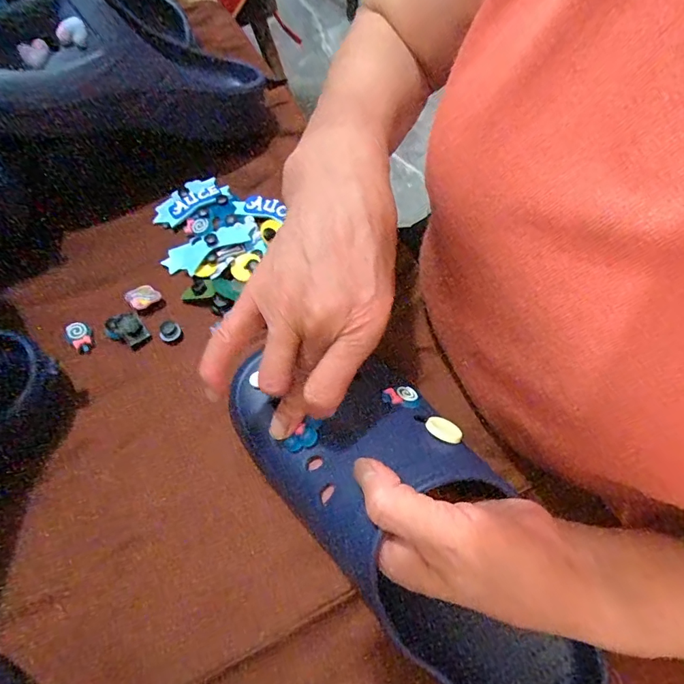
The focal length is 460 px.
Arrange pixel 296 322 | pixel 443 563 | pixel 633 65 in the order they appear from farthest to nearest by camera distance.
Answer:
1. pixel 296 322
2. pixel 443 563
3. pixel 633 65

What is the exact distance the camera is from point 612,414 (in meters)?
0.195

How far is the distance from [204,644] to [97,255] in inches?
12.06

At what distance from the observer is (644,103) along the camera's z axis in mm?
164

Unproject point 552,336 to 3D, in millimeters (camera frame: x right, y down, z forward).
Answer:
(96, -3, 209)

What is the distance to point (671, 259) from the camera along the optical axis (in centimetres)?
16.4

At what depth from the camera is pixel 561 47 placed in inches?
6.91

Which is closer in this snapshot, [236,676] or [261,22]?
[236,676]

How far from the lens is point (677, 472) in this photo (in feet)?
0.628

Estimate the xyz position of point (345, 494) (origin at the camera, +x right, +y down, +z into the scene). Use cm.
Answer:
(0.2, 7.9, 23.7)

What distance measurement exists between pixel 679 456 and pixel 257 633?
0.241 meters

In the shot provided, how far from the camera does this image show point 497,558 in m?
0.190

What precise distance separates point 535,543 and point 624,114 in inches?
6.93

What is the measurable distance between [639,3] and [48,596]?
0.408 meters

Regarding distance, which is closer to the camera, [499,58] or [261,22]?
[499,58]

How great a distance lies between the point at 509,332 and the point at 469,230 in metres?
0.056

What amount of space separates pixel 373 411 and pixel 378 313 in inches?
3.00

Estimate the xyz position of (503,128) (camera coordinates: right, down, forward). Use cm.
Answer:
(7.0, -9.3, 19.9)

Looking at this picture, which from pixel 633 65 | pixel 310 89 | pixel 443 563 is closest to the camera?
pixel 633 65

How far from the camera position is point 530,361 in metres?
0.230

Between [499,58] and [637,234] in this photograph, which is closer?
[637,234]

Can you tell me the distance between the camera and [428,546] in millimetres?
195

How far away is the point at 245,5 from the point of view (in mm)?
823
